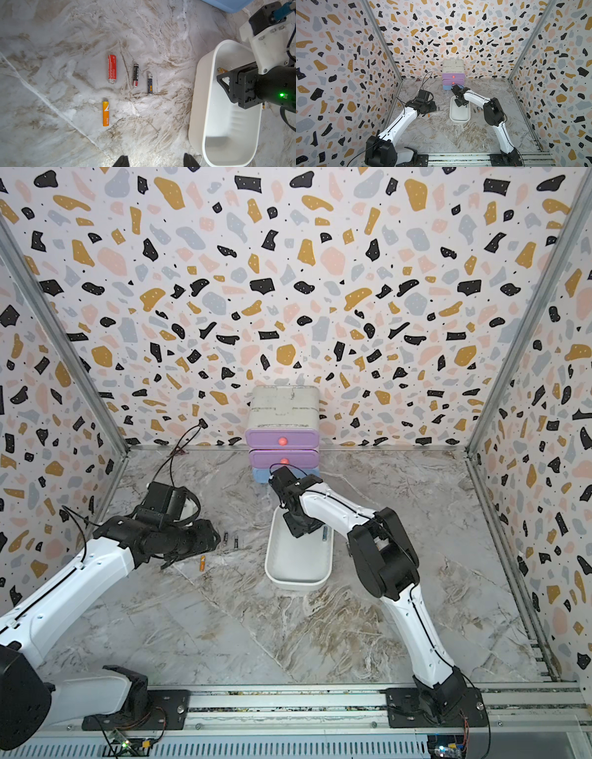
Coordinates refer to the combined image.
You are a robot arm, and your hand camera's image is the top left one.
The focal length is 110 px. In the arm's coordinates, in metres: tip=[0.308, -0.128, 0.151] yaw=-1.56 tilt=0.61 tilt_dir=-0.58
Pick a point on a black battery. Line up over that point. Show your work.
Black battery: at (150, 83)
Spot straight below the gripper: (131, 125)
Error right in the image ≈ 0.037 m
Error up in the image ≈ 0.081 m
Image right, in the arm's axes = (cos(yaw), sin(yaw)) = (cos(-1.56), sin(-1.56)) = (0.011, -1.000)
Image up, in the arm's axes = (-sin(yaw), cos(yaw)) = (1.000, 0.011)
Move = error right · image right + error up · image up = 0.037 · (0.011, -1.000) + 0.081 · (1.000, 0.011) = (0.081, -0.036) m
Goal = tip + move = (0.308, -0.128) + (0.081, -0.036) = (0.389, -0.164) m
Length of the move = √(0.081² + (-0.036)²) = 0.089 m
Lined up to begin with (within 0.02 m)? 0.089 ≥ 0.02, so no
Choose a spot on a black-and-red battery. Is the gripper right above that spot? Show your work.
Black-and-red battery: at (135, 75)
Spot straight below the gripper: (131, 125)
Error right in the image ≈ 0.006 m
Error up in the image ≈ 0.095 m
Image right, in the arm's axes = (cos(yaw), sin(yaw)) = (cos(-1.56), sin(-1.56)) = (0.011, -1.000)
Image up, in the arm's axes = (-sin(yaw), cos(yaw)) = (1.000, 0.011)
Move = error right · image right + error up · image up = 0.006 · (0.011, -1.000) + 0.095 · (1.000, 0.011) = (0.095, -0.005) m
Goal = tip + move = (0.308, -0.128) + (0.095, -0.005) = (0.403, -0.133) m
Length of the move = √(0.095² + (-0.005)²) = 0.095 m
Lined up (within 0.02 m)? 0.095 ≥ 0.02, so no
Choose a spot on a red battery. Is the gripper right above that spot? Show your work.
Red battery: at (112, 69)
Spot straight below the gripper: (131, 125)
Error right in the image ≈ -0.037 m
Error up in the image ≈ 0.101 m
Image right, in the arm's axes = (cos(yaw), sin(yaw)) = (cos(-1.56), sin(-1.56)) = (0.011, -1.000)
Image up, in the arm's axes = (-sin(yaw), cos(yaw)) = (1.000, 0.011)
Move = error right · image right + error up · image up = -0.037 · (0.011, -1.000) + 0.101 · (1.000, 0.011) = (0.101, 0.038) m
Goal = tip + move = (0.308, -0.128) + (0.101, 0.038) = (0.409, -0.090) m
Length of the move = √(0.101² + 0.038²) = 0.108 m
Lined up (within 0.02 m)? 0.108 ≥ 0.02, so no
